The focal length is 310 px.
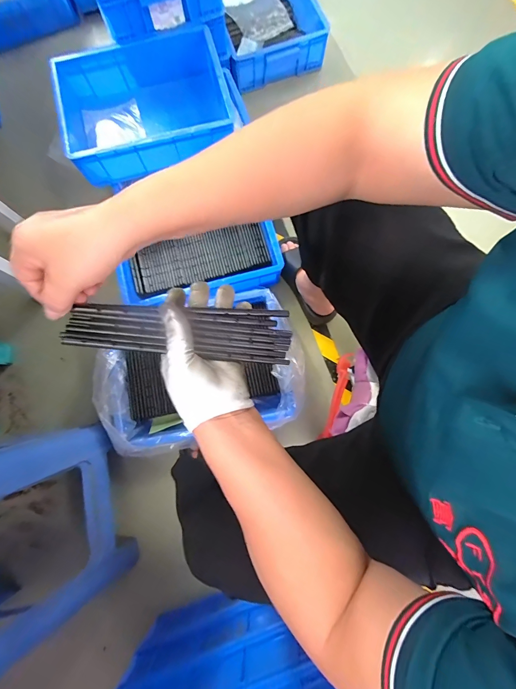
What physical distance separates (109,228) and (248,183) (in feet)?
0.389

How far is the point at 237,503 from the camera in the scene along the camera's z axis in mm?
277

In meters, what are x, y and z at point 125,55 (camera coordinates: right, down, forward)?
(-0.350, -0.766, 0.816)

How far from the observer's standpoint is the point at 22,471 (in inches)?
20.05

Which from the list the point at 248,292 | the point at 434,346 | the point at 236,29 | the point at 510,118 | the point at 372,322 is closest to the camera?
the point at 510,118

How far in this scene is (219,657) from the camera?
0.515m

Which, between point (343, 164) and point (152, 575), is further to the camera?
point (152, 575)

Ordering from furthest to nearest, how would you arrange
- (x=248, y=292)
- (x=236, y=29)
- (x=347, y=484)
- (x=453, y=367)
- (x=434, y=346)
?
1. (x=236, y=29)
2. (x=248, y=292)
3. (x=347, y=484)
4. (x=434, y=346)
5. (x=453, y=367)

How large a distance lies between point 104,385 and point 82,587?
1.261 feet

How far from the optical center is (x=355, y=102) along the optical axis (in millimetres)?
237

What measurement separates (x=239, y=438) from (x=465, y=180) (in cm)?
25.9

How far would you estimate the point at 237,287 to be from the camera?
2.511 ft

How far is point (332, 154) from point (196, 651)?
770 millimetres

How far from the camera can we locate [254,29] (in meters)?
1.042

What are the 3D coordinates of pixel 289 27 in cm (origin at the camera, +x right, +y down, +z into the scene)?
(11.0, -109.3, 106.2)

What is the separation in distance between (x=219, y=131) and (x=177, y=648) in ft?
3.581

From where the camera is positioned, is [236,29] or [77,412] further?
[236,29]

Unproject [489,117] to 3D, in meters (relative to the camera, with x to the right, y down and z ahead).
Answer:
(0.128, -0.126, 0.170)

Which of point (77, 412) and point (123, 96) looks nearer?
point (77, 412)

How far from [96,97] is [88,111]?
48 millimetres

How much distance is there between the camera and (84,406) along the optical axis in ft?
2.623

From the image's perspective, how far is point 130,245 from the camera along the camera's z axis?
0.833 feet

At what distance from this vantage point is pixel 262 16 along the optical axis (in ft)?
3.462
